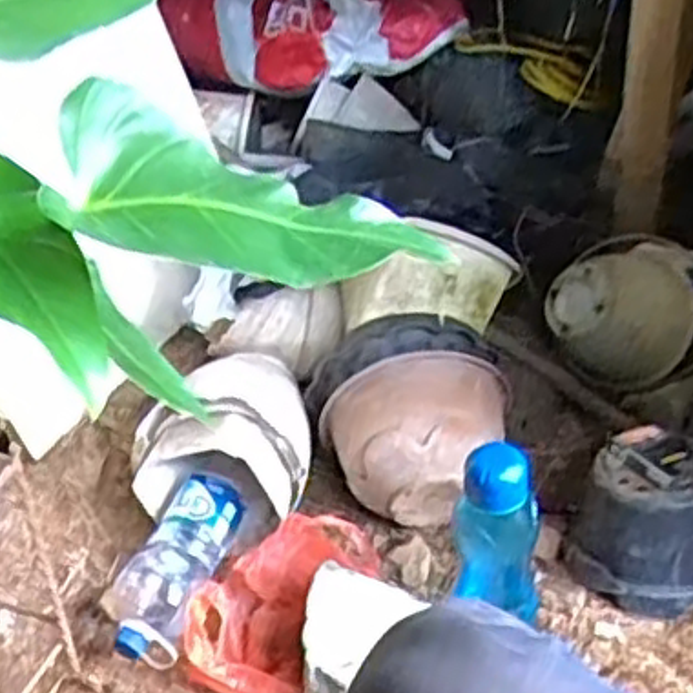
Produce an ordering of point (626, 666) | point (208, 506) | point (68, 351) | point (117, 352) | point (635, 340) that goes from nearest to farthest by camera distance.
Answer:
point (68, 351), point (117, 352), point (626, 666), point (208, 506), point (635, 340)

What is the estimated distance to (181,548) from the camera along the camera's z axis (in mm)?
1123

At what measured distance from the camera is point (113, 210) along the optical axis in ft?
1.680

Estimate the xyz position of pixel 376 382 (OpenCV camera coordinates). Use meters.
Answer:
(0.033, 0.041, 1.161)

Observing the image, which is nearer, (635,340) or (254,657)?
(254,657)

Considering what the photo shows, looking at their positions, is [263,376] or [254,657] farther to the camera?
[263,376]

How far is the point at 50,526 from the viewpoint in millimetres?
1238

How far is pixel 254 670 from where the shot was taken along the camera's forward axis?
1.011 m

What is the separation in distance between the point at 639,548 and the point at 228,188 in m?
0.673

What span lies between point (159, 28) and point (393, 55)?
15.89 inches

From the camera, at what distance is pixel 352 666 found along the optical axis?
0.937 meters

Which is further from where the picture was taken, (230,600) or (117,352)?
(230,600)

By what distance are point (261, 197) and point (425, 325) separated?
26.55 inches

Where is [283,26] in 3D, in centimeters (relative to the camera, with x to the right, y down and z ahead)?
(-10.6, -52.2, 177.5)

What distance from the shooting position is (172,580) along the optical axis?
1116 mm

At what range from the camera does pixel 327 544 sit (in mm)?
1145

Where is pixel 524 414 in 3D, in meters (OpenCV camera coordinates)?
(0.224, 0.088, 1.326)

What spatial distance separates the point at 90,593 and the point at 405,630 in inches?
29.72

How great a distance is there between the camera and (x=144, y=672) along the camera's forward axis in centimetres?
106.2

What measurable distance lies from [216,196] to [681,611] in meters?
0.734

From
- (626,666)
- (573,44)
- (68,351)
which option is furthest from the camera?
(573,44)

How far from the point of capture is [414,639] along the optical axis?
0.478 meters

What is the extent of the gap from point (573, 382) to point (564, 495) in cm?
14.8
